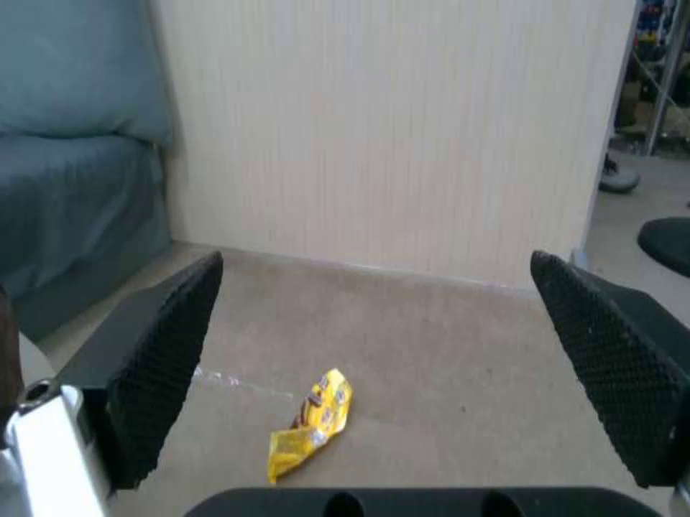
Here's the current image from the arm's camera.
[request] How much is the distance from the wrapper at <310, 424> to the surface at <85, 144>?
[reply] 31.3 inches
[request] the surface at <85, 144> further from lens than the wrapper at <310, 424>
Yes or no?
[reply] yes
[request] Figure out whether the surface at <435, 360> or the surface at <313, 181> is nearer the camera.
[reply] the surface at <435, 360>
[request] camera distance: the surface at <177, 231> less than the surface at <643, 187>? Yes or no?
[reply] yes
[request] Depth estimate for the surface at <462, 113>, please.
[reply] 33.2 inches
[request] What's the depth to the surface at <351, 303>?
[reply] 36.5 inches
